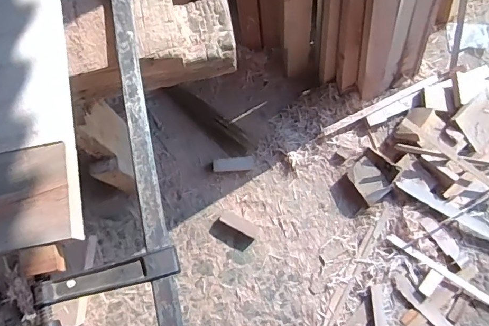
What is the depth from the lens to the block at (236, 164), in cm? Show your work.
Opposite edges: (212, 166), (254, 163)
Actual span across the line of sight ~ 12.8 cm
Apparent span = sqrt((254 - 212)**2 + (166 - 163)**2) = 42 px
Focal length ~ 420 px
Depth = focal length * actual span / apparent span = 420 * 12.8 / 42 = 128.0 cm
